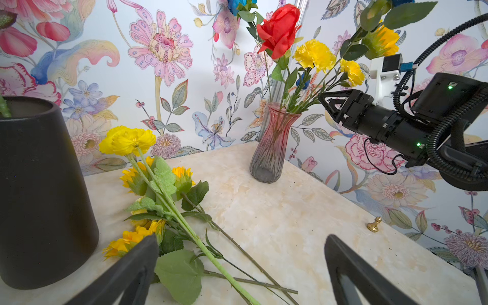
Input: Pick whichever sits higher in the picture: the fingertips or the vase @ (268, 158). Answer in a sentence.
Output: In the picture, the vase @ (268, 158) appears higher than the fingertips.
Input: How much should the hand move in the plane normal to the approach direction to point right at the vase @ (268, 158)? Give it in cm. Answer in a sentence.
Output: Shift 7.8 cm to the right and 16.0 cm down.
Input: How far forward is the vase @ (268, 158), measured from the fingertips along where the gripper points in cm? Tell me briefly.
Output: 36.9 cm in the pointing direction.
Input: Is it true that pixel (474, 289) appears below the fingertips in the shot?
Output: Yes.
